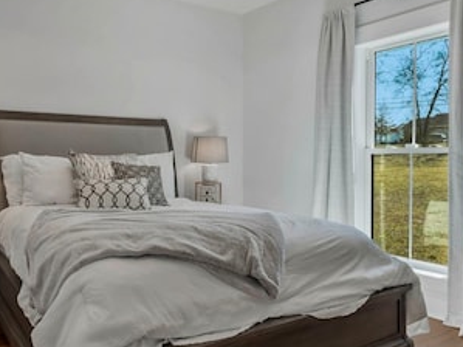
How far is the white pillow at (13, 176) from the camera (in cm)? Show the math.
Edges: (10, 154), (15, 206)
Real size ≈ 37.9 cm
Apparent size = √((15 - 10)² + (206 - 154)²) = 52 px
Focal length ≈ 440 px
Distance from the camera = focal length · real size / apparent size = 440 · 37.9 / 52 = 320.7 cm
